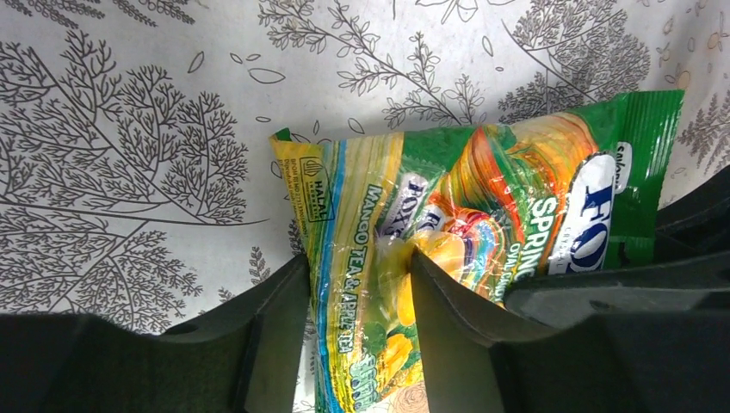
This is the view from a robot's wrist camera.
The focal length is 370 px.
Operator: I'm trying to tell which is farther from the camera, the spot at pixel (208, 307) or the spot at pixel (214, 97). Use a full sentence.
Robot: Comparing how far the spot at pixel (208, 307) and the spot at pixel (214, 97) are from the camera, the farther is the spot at pixel (208, 307).
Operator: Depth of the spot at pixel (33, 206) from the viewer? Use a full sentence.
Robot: The spot at pixel (33, 206) has a depth from the camera of 10.9 centimetres.
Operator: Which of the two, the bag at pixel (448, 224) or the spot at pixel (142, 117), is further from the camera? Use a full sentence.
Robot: Of the bag at pixel (448, 224) and the spot at pixel (142, 117), the more remote from the camera is the bag at pixel (448, 224).
